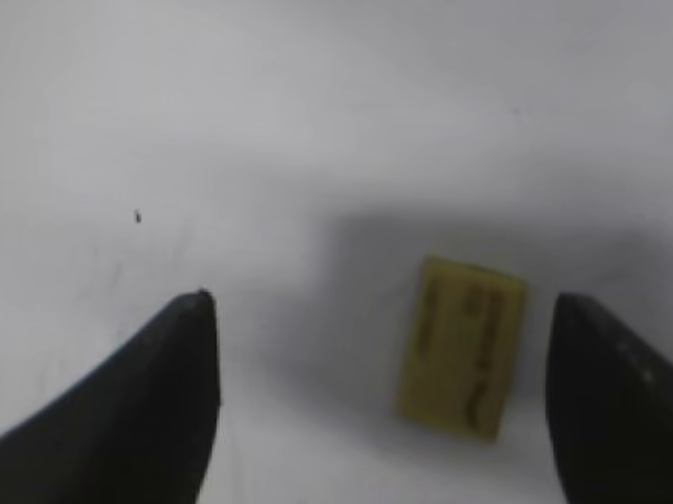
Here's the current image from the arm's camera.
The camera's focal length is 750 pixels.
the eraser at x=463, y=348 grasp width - 2.2 cm
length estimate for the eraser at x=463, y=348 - 3.5 cm
